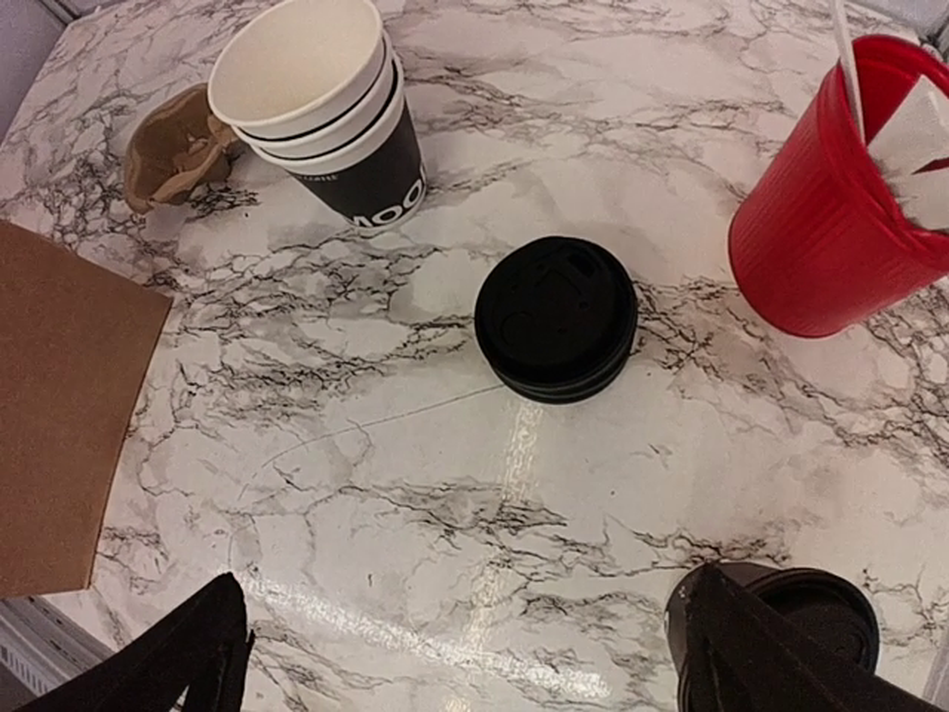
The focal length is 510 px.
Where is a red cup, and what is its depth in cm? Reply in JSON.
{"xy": [825, 251], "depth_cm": 18.9}
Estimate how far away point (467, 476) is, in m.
0.288
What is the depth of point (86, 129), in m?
0.429
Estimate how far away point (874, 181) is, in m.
0.138
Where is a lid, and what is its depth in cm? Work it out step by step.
Pixel: (555, 312)
Opposite edges: (486, 359), (630, 281)
Size in pixels = √((630 - 486)² + (359 - 281)²) = 164 px
True size ≈ 8.6 cm
Distance = focal length × true size / size in pixels = 510 × 8.6 / 164 = 26.7 cm
